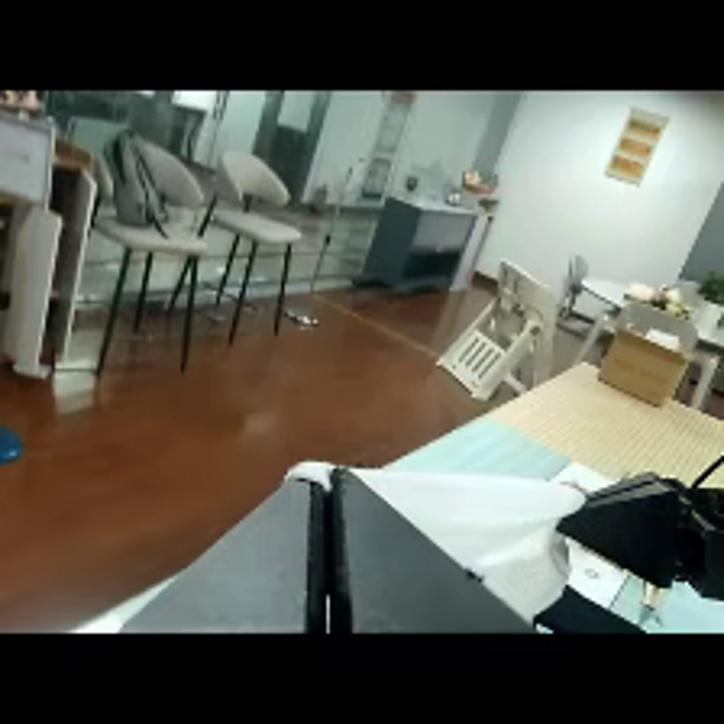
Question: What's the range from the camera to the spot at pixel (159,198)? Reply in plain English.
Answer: 13 ft.

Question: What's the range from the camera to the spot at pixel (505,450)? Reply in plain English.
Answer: 7 ft.

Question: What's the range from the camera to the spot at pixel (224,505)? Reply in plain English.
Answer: 11 ft.

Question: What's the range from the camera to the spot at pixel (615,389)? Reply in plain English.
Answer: 10 ft.

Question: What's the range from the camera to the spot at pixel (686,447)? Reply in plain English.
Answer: 9 ft.

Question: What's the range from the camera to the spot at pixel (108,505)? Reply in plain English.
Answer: 10 ft.

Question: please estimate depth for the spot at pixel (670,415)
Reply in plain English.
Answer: Roughly 10 ft.

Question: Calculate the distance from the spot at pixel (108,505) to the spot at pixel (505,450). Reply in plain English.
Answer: That's roughly 5 ft.

